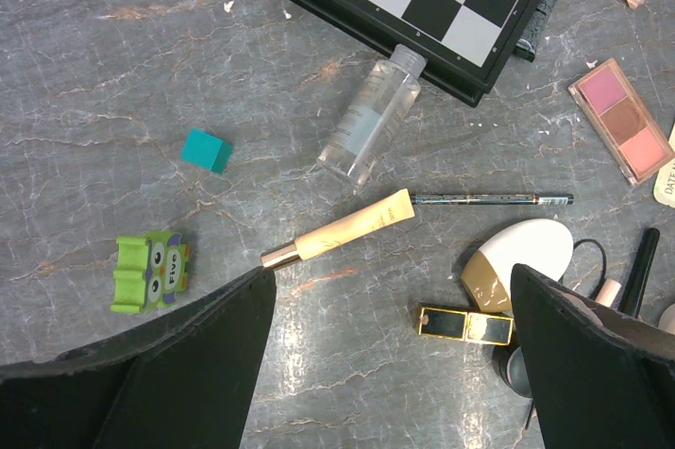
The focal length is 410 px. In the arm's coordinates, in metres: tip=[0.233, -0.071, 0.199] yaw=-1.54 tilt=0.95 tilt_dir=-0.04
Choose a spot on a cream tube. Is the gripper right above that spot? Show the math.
Cream tube: pixel (391, 210)
Going straight down, the gripper lands at: (371, 261)
Offset right in the picture ≈ 0.014 m
Offset up in the picture ≈ 0.041 m
Picture right, in the arm's axes = (cos(yaw), sin(yaw)) = (cos(-1.54), sin(-1.54)) = (0.031, -1.000)
Picture up, in the arm's axes = (-sin(yaw), cos(yaw)) = (1.000, 0.031)
Move = offset right × picture right + offset up × picture up = 0.014 × (0.031, -1.000) + 0.041 × (1.000, 0.031) = (0.041, -0.013) m
Target = tip + move = (0.233, -0.071) + (0.041, -0.013) = (0.274, -0.084) m
Distance to move = √(0.041² + (-0.013)²) = 0.043 m
Lined up (within 0.02 m)? 0.043 ≥ 0.02, so no
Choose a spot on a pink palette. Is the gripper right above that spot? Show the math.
Pink palette: pixel (605, 95)
Going straight down, the gripper lands at: (371, 261)
Offset right in the picture ≈ 0.203 m
Offset up in the picture ≈ 0.143 m
Picture right, in the arm's axes = (cos(yaw), sin(yaw)) = (cos(-1.54), sin(-1.54)) = (0.031, -1.000)
Picture up, in the arm's axes = (-sin(yaw), cos(yaw)) = (1.000, 0.031)
Move = offset right × picture right + offset up × picture up = 0.203 × (0.031, -1.000) + 0.143 × (1.000, 0.031) = (0.149, -0.199) m
Target = tip + move = (0.233, -0.071) + (0.149, -0.199) = (0.382, -0.270) m
Distance to move = √(0.149² + (-0.199)²) = 0.249 m
Lined up (within 0.02 m)? 0.249 ≥ 0.02, so no
